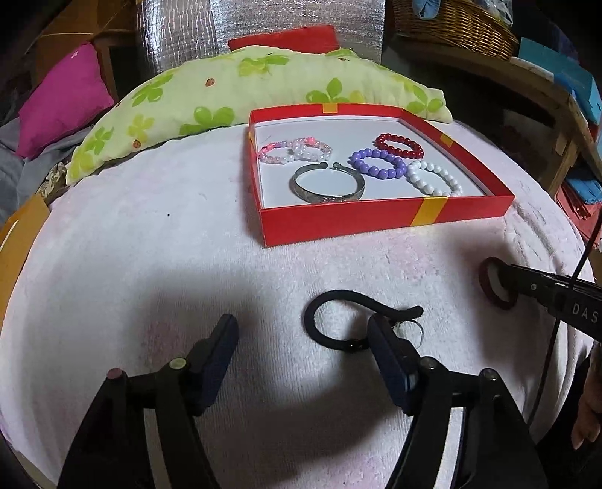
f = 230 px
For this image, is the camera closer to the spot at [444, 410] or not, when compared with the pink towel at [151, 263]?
Yes.
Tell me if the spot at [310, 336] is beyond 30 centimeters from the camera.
No.
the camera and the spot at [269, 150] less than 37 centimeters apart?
Yes.
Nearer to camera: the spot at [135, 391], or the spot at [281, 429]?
spot at [135, 391]
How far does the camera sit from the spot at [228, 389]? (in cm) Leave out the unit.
10.2
